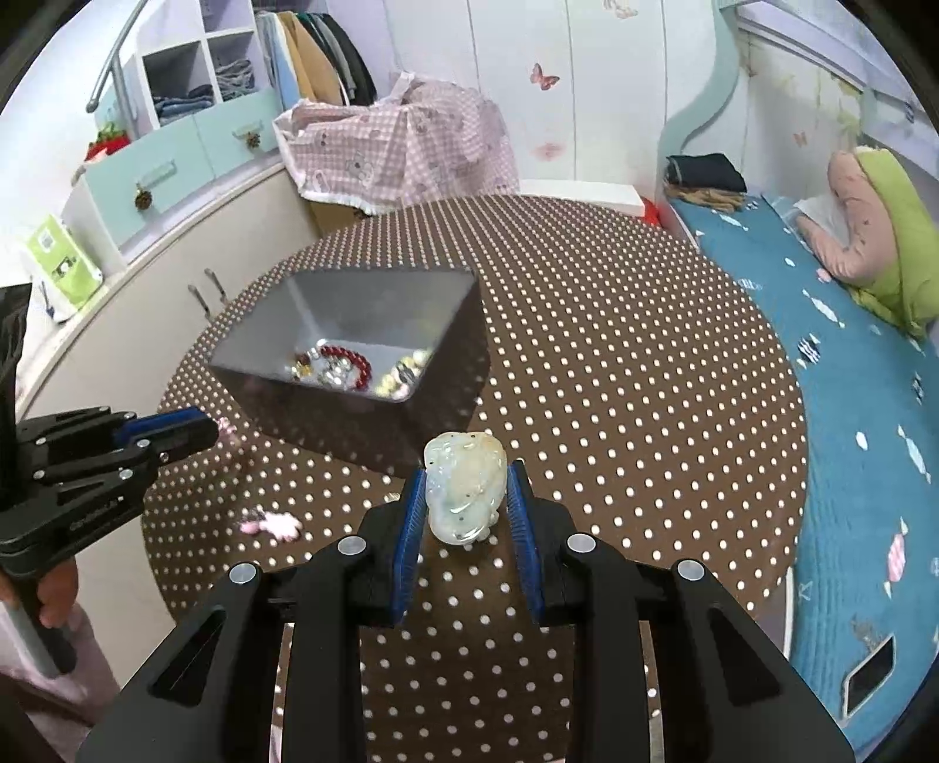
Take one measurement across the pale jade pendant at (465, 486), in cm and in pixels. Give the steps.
Real size ≈ 4.1 cm
Opposite edges: (465, 432), (467, 545)
Size in pixels = √((467 − 465)² + (545 − 432)²) = 113 px
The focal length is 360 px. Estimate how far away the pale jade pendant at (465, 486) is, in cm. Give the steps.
Depth = focal length × real size / size in pixels = 360 × 4.1 / 113 = 13.1 cm
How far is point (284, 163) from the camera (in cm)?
89.4
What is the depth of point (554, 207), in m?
0.407
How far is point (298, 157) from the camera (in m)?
0.890
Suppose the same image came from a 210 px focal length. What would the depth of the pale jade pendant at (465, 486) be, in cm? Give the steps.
Depth = focal length × real size / size in pixels = 210 × 4.1 / 113 = 7.6 cm
